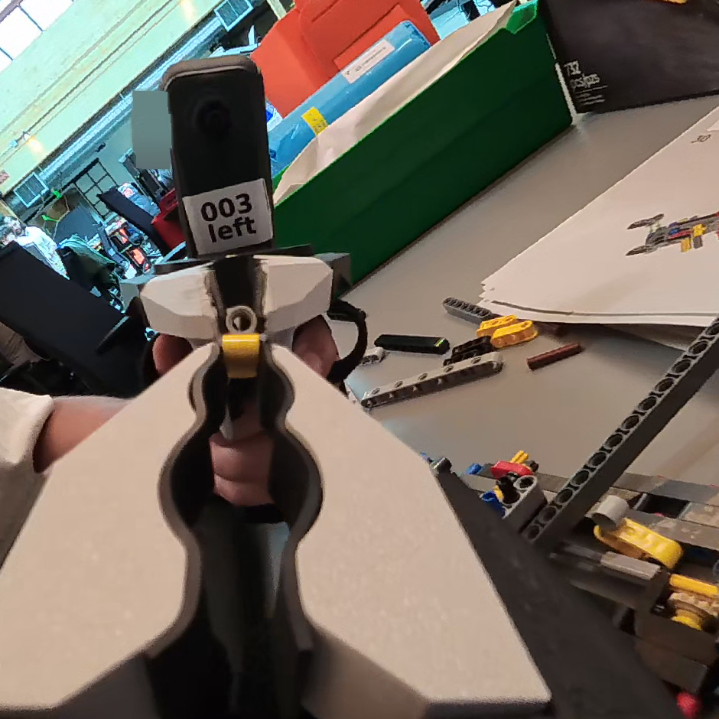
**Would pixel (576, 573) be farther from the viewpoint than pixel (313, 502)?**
yep

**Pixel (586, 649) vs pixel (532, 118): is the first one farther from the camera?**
nope

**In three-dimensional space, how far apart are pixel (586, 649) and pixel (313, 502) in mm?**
38 mm

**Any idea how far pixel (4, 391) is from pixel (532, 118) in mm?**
About 490 mm.

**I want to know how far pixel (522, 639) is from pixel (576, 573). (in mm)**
About 150 mm apart.

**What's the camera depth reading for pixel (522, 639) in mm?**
It's roughly 72 mm from the lens.

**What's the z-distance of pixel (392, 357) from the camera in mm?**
The depth is 420 mm.

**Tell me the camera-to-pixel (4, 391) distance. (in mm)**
It's 434 mm away.

